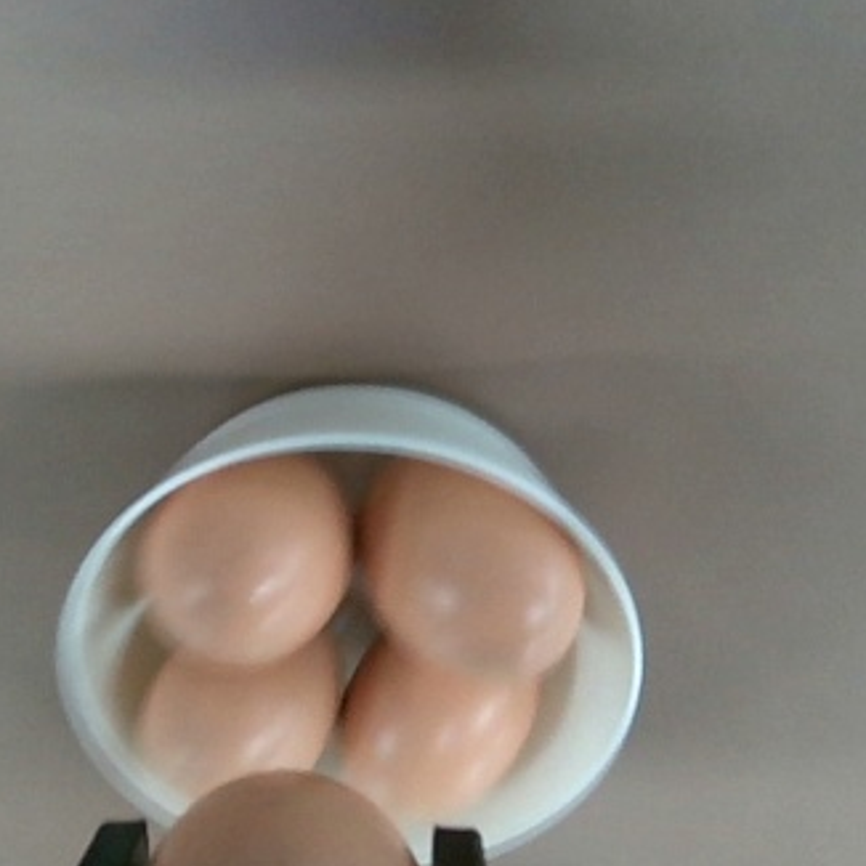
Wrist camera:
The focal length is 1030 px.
> I need the width of the egg at (x=245, y=545).
4.2 cm
